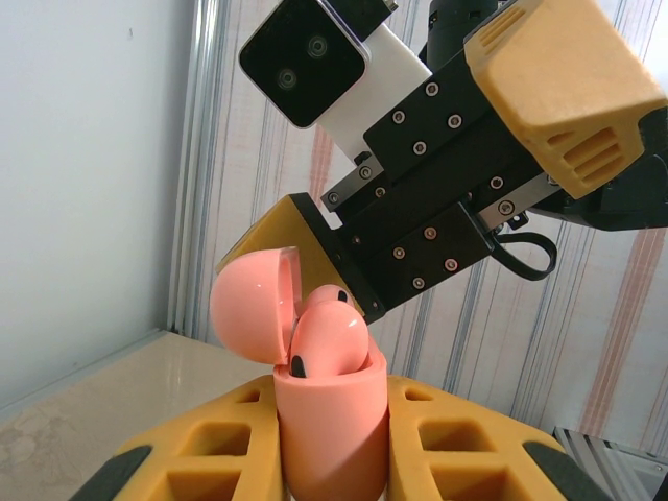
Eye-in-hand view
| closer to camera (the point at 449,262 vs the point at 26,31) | the point at 449,262 |
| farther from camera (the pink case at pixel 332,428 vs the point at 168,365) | the point at 168,365 |
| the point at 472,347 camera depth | 0.690 metres |
